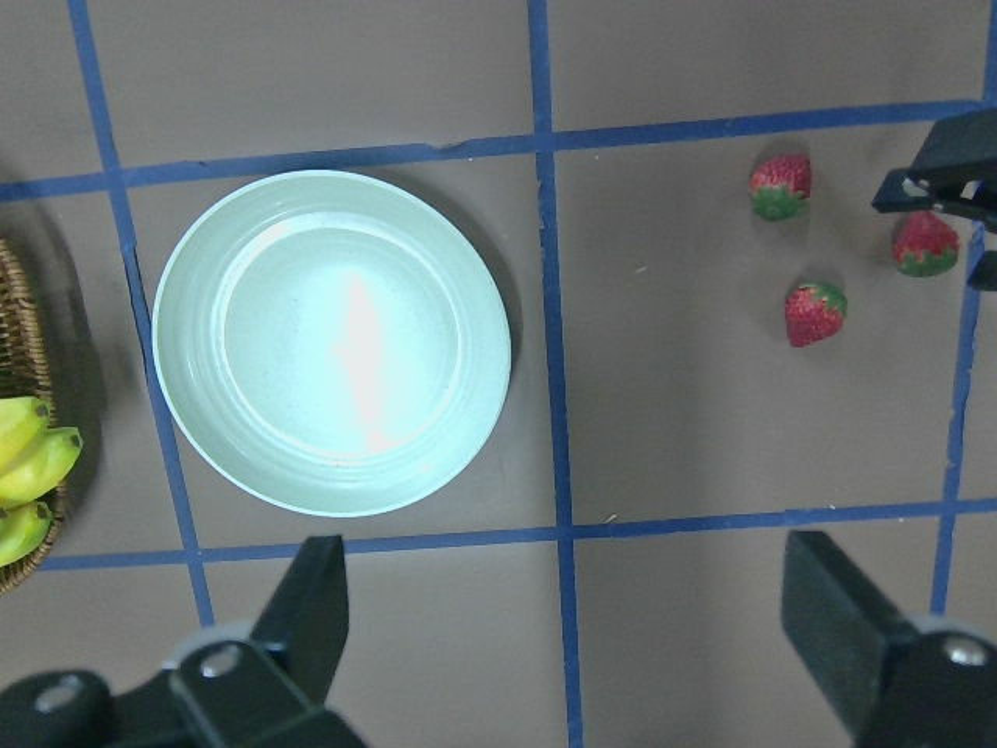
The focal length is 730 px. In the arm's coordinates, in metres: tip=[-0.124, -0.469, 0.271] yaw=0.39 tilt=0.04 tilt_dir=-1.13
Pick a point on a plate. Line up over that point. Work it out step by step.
Plate: pixel (331, 326)
Going straight down, the gripper lands at: (540, 323)
Gap right in the image ≈ -0.119 m
Gap up in the image ≈ 0.002 m
Image right, in the arm's axes = (cos(yaw), sin(yaw)) = (cos(0.39), sin(0.39)) = (0.925, 0.380)
Image up, in the arm's axes = (-sin(yaw), cos(yaw)) = (-0.380, 0.925)
Move = gap right × image right + gap up × image up = -0.119 × (0.925, 0.380) + 0.002 × (-0.380, 0.925) = (-0.111, -0.043) m
New position = tip + move = (-0.124, -0.469) + (-0.111, -0.043) = (-0.235, -0.512) m
Distance to move = √((-0.111)² + (-0.043)²) = 0.119 m
Lined up to begin with (within 0.02 m)? 0.119 ≥ 0.02, so no
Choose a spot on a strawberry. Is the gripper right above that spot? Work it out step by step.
Strawberry: pixel (781, 183)
Going straight down, the gripper lands at: (540, 323)
Gap right in the image ≈ 0.123 m
Gap up in the image ≈ 0.077 m
Image right, in the arm's axes = (cos(yaw), sin(yaw)) = (cos(0.39), sin(0.39)) = (0.925, 0.380)
Image up, in the arm's axes = (-sin(yaw), cos(yaw)) = (-0.380, 0.925)
Move = gap right × image right + gap up × image up = 0.123 × (0.925, 0.380) + 0.077 × (-0.380, 0.925) = (0.085, 0.118) m
New position = tip + move = (-0.124, -0.469) + (0.085, 0.118) = (-0.039, -0.351) m
Distance to move = √(0.085² + 0.118²) = 0.145 m
Lined up (within 0.02 m)? 0.145 ≥ 0.02, so no
